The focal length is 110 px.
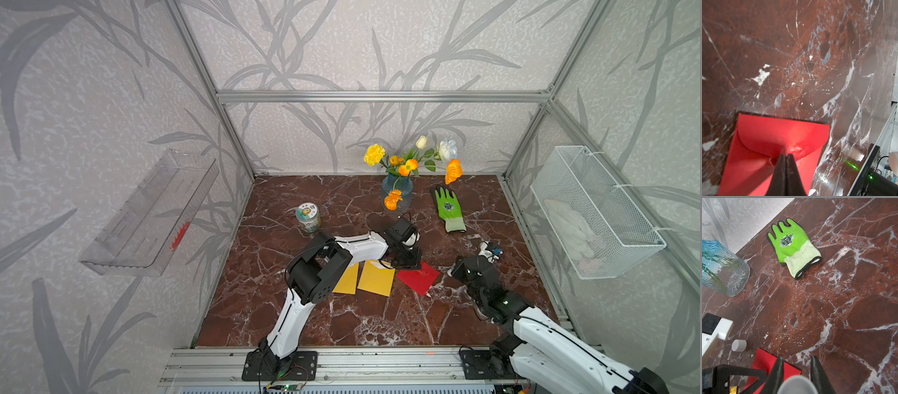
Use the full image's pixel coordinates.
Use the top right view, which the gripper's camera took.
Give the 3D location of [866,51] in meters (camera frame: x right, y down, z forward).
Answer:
(0.103, -0.069, 0.190)

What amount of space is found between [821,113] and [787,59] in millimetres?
73

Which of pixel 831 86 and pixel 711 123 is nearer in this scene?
pixel 711 123

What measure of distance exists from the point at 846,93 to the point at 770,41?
0.132 m

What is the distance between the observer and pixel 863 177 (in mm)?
306

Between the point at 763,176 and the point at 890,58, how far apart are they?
35.9 cm

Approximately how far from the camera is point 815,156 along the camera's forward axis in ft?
0.452

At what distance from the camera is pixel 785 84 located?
0.090 metres

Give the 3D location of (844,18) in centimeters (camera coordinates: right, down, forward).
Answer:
(4.9, -8.4, 13.1)

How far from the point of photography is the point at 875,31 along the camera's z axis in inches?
7.93

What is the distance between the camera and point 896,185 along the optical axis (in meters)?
0.289

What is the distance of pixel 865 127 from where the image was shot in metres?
0.268

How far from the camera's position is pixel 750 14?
62 mm

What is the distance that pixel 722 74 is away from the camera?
57 mm

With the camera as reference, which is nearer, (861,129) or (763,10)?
(763,10)

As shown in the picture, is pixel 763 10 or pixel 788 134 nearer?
pixel 763 10

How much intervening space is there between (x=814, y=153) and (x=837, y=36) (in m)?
0.129
